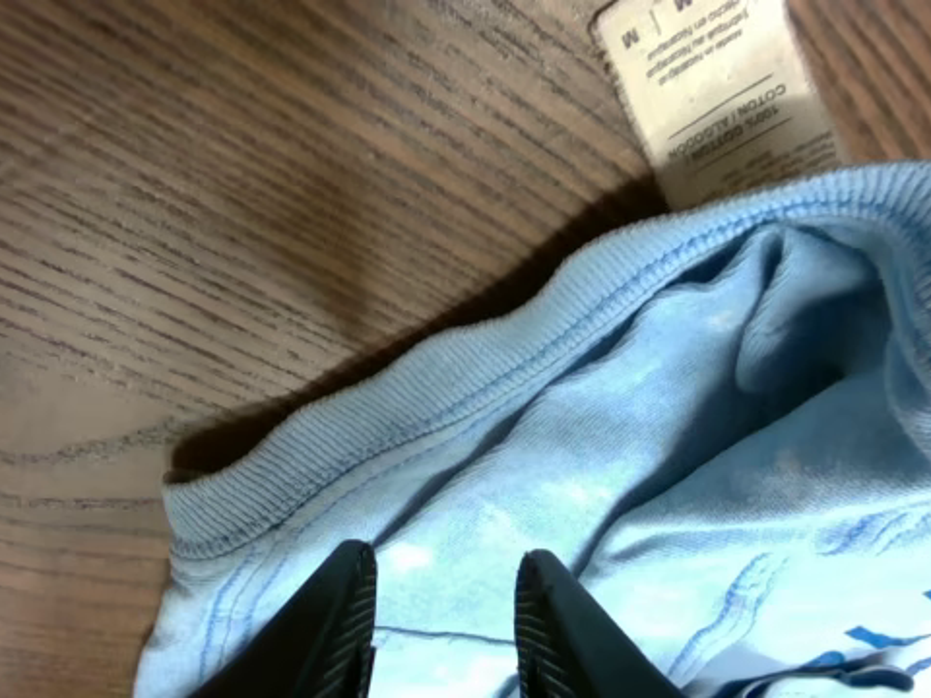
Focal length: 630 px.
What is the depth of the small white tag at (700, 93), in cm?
9.6
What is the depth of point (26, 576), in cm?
13.1
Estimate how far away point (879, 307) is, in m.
0.105
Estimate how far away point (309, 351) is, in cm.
11.2
